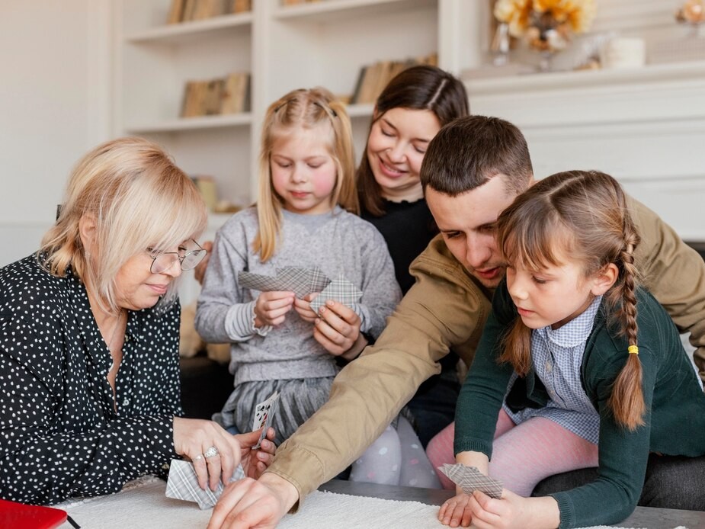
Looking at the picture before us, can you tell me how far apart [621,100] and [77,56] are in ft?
9.69

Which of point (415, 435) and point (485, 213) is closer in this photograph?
point (485, 213)

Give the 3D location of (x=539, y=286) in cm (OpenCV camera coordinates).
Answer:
(33, 4, 143)

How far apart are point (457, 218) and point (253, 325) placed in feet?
2.12

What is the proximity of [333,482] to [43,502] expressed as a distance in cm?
57

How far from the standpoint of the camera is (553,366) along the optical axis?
1562 mm

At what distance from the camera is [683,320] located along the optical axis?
179 cm

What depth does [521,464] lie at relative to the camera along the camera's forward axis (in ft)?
5.61

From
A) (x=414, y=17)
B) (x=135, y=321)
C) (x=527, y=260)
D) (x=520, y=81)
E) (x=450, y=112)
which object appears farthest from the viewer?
(x=414, y=17)

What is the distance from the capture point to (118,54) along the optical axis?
4516mm

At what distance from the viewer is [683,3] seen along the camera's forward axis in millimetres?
3271

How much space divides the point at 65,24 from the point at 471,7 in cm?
230

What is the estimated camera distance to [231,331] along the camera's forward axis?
6.79 feet

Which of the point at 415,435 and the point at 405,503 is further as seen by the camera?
the point at 415,435

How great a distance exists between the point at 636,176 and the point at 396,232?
3.94 feet

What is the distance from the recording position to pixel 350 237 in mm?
2234

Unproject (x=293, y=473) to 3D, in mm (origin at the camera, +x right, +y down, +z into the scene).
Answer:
(-103, 367, 1405)

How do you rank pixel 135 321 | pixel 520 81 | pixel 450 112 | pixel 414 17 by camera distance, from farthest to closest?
pixel 414 17 > pixel 520 81 > pixel 450 112 > pixel 135 321

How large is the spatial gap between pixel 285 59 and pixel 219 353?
211 centimetres

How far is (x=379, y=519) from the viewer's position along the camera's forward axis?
1.42 meters

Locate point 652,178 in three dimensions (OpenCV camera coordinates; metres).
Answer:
(1.14, -0.32, 3.03)

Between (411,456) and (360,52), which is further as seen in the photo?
(360,52)

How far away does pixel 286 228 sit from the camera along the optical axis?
88.3 inches
